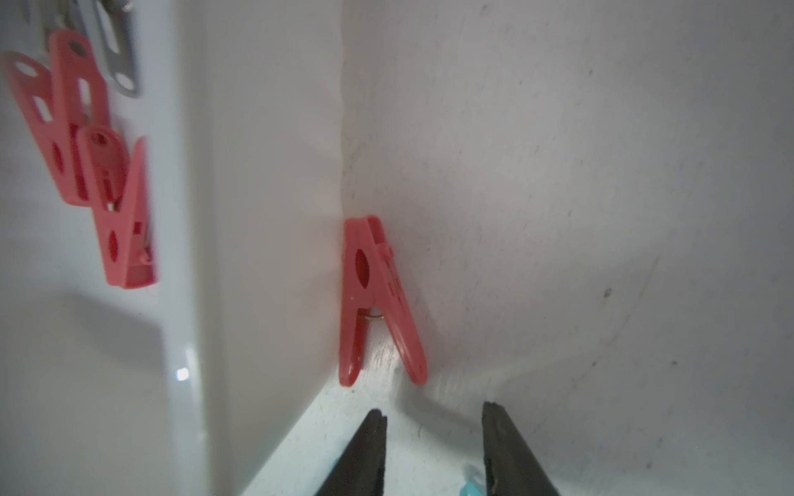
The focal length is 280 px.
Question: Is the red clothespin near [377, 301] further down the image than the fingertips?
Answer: no

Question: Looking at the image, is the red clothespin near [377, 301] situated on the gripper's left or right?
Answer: left

